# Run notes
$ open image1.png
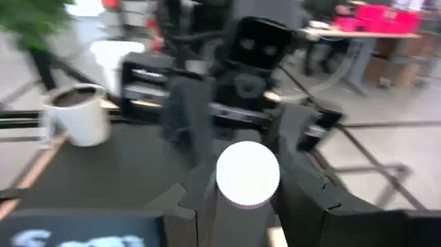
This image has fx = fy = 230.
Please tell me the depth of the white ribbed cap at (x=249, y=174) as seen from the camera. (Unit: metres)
Around 0.09 meters.
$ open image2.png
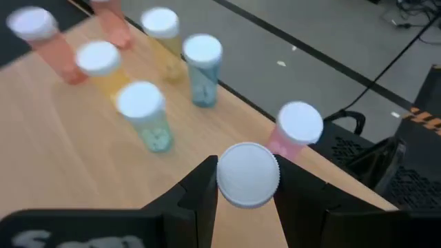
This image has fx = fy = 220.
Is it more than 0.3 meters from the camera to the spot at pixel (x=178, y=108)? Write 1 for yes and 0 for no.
0
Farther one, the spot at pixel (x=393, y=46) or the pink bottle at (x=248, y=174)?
The spot at pixel (x=393, y=46).
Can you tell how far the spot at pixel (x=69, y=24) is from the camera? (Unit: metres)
Around 0.31 meters.
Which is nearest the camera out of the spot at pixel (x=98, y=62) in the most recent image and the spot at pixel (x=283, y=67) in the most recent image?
The spot at pixel (x=98, y=62) in the most recent image.
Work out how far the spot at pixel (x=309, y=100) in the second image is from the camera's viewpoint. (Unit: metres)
Around 1.32 meters.
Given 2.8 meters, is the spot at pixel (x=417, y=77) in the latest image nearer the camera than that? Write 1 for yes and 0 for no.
1
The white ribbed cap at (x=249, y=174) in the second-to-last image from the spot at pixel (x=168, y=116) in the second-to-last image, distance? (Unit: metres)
Around 0.09 meters.
